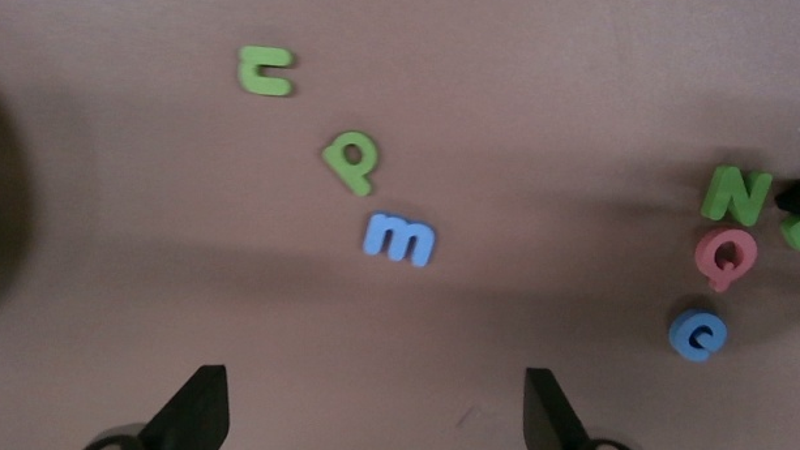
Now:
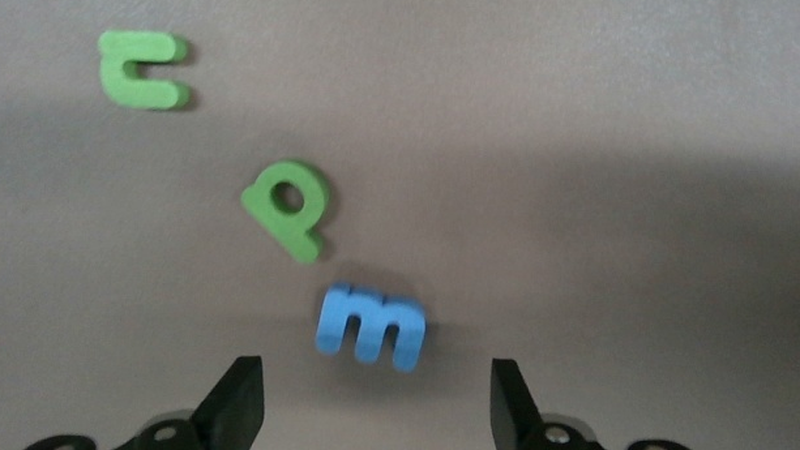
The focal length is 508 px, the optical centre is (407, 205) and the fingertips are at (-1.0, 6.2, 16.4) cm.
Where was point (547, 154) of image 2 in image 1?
[513, 133]
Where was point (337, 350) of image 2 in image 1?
[377, 251]
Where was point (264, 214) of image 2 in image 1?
[336, 164]
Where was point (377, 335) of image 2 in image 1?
[404, 243]
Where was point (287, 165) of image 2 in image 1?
[354, 133]
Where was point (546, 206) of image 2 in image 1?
[512, 166]
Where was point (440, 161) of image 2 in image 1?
[448, 135]
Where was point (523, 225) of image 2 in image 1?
[498, 177]
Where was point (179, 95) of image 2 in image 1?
[288, 87]
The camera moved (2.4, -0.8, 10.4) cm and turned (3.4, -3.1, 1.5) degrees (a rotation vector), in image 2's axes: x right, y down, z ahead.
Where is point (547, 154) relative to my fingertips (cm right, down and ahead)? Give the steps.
Same point in image 1: (513, 133)
Lens distortion: small
Corrected for the turn = (513, 133) rotated by (-3.4, 3.1, -1.5) degrees = (540, 160)
Parallax in x = 540 − 547 = -7 px, too small to triangulate
Depth ≈ 16.7 cm
Right of the camera = (x − centre x) × depth ÷ focal length = (547 − 407) × 16.7 ÷ 508 = 4.6 cm
Down from the camera = (y − centre y) × depth ÷ focal length = (154 − 205) × 16.7 ÷ 508 = -1.7 cm
Offset = (right, down, depth) − fingertips = (4.6, -1.7, 16.7) − (-1.0, 6.2, 16.4) = (5.6, -7.9, 0.3) cm
Is that point where the fingertips would close? no
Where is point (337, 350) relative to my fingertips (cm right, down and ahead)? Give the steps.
Same point in image 1: (377, 251)
Lens distortion: small
Corrected for the turn = (377, 251) rotated by (-3.4, 3.1, -1.5) degrees = (406, 282)
Parallax in x = 406 − 337 = 69 px
Pixels from centre = 406 − 407 = -1 px
Depth = (focal length × move right − pixels from centre × move ahead) ÷ parallax = (508 × 2.4 − (-1) × 10.4) ÷ 69 = (1219.2 − (-10.4)) ÷ 69 = 1229.6 ÷ 69 = 17.8 cm
Right of the camera = (x − centre x) × depth ÷ focal length = (337 − 407) × 17.8 ÷ 508 = -2.5 cm
Down from the camera = (y − centre y) × depth ÷ focal length = (350 − 205) × 17.8 ÷ 508 = 5.1 cm
Offset = (right, down, depth) − fingertips = (-2.5, 5.1, 17.8) − (-1.0, 6.2, 16.4) = (-1.5, -1.1, 1.4) cm
Is that point where the fingertips would close? maybe
